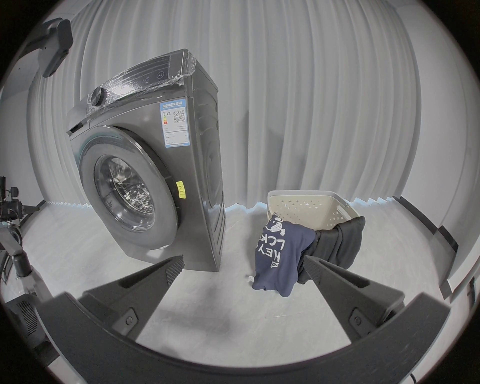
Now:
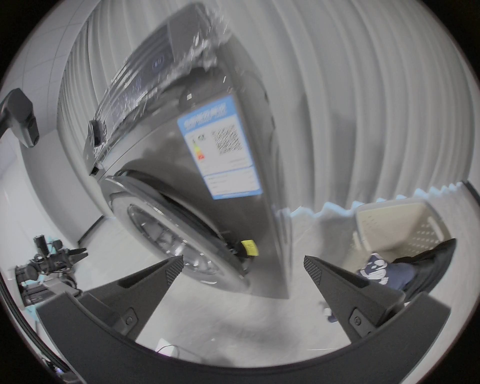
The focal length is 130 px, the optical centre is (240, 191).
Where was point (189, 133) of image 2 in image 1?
[163, 110]
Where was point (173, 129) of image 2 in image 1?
[154, 108]
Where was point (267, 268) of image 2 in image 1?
[192, 215]
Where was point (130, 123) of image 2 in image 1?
[130, 99]
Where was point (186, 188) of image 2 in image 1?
[151, 140]
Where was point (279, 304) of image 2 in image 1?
[210, 277]
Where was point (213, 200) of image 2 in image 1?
[165, 148]
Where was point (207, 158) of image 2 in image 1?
[168, 124]
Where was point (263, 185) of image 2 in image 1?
[191, 140]
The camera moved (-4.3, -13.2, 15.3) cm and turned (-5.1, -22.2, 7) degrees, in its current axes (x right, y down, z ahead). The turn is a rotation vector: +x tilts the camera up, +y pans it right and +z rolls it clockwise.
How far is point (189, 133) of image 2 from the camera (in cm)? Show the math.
Same point in image 1: (163, 110)
Lens distortion: too large to triangulate
Depth ≈ 12.9 cm
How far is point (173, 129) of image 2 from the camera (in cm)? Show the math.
Same point in image 1: (154, 108)
Lens distortion: too large to triangulate
Depth ≈ 13.1 cm
